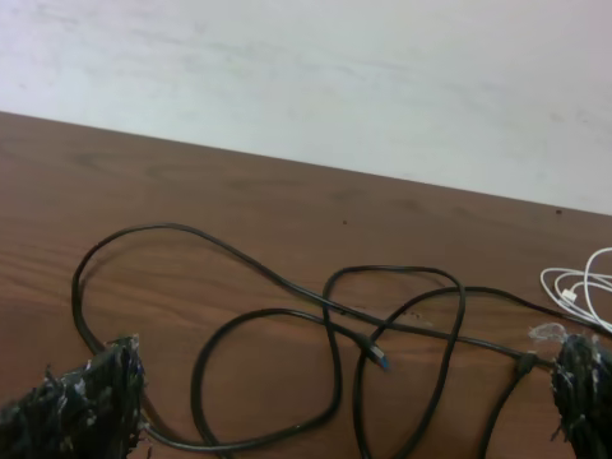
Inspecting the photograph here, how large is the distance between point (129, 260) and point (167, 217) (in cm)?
7.9

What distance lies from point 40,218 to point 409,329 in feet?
1.192

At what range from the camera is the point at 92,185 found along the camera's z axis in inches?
18.96

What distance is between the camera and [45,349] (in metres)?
0.291

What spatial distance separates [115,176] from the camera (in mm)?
505

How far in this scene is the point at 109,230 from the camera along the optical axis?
1.360 feet

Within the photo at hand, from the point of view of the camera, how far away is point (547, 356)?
13.08 inches

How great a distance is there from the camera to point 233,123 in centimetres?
59.2

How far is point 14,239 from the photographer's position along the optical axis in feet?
1.270

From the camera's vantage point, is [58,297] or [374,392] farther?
[58,297]

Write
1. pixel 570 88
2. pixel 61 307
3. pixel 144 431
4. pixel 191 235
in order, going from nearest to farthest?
pixel 144 431
pixel 61 307
pixel 191 235
pixel 570 88

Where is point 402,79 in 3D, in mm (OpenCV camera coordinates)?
(127, -196, 532)

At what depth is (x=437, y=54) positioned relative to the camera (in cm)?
51.1

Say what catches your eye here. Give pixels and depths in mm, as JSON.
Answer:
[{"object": "white wall", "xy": [343, 77], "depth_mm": 541}]

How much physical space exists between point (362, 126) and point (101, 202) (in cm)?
33.6

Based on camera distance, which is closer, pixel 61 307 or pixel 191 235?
pixel 61 307

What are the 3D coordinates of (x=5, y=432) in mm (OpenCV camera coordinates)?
(-43, 29, 63)

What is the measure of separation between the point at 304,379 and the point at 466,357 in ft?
0.436
